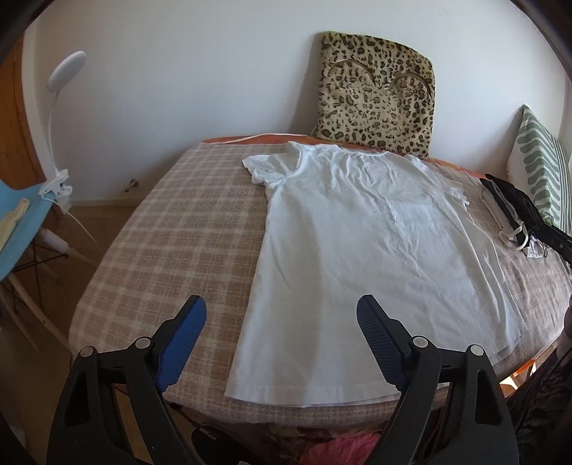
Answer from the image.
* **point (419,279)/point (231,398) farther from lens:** point (419,279)
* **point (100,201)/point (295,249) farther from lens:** point (100,201)
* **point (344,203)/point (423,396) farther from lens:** point (344,203)
